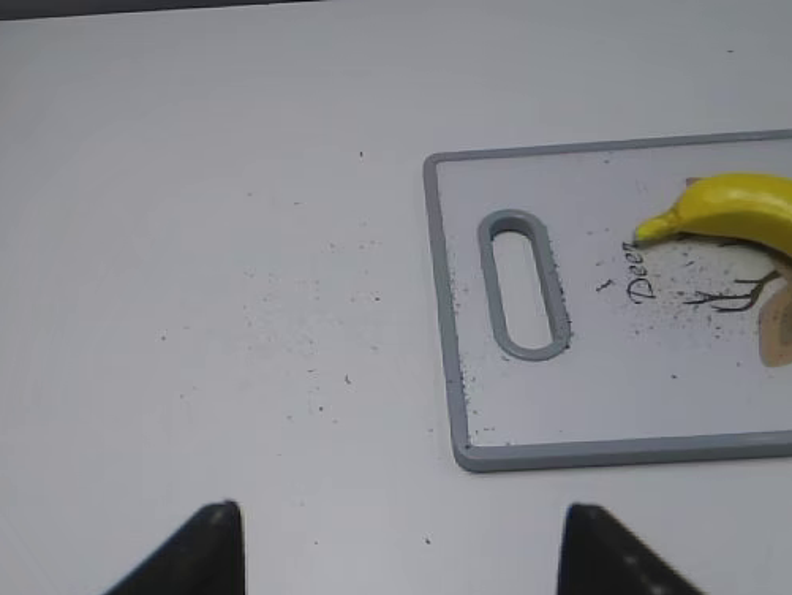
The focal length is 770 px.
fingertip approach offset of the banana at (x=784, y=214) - 12.4 inches.
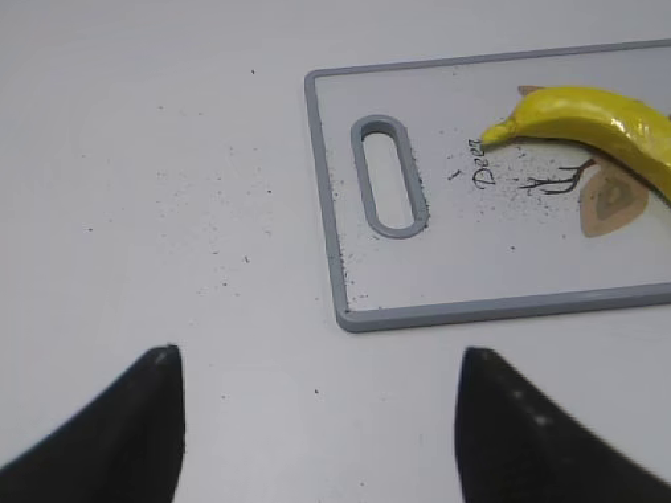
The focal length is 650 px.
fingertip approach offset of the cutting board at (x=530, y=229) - 11.1 inches.
